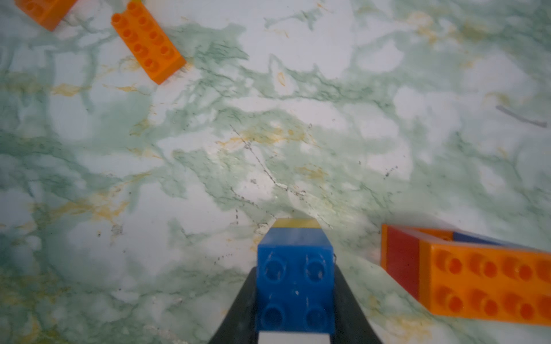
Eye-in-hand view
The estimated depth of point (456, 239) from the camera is 5.7 inches.
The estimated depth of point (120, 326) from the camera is 6.0 inches.
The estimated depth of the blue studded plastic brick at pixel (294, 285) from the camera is 3.0 inches.
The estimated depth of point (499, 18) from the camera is 6.8 inches.
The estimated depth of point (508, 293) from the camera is 3.8 inches.
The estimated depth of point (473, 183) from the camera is 6.2 inches.
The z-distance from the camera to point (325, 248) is 3.1 inches.
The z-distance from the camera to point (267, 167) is 6.4 inches.
